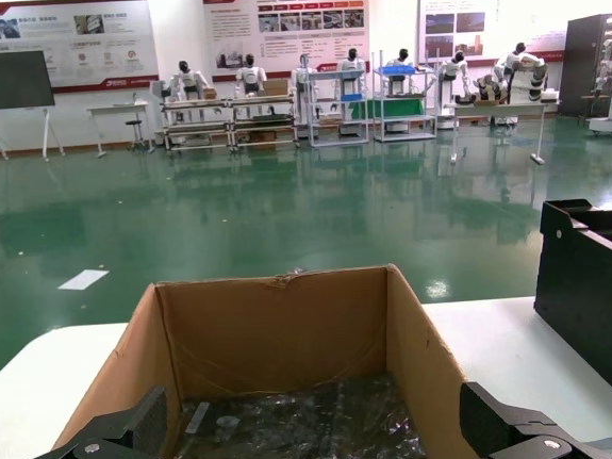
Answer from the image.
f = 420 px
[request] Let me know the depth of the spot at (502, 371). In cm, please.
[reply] 49.5
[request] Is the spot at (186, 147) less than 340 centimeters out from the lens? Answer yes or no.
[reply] No
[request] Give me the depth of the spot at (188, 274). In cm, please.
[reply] 254.3
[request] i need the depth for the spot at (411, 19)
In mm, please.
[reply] 6638
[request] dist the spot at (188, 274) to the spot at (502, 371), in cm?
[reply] 225.8
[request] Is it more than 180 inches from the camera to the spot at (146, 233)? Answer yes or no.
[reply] No
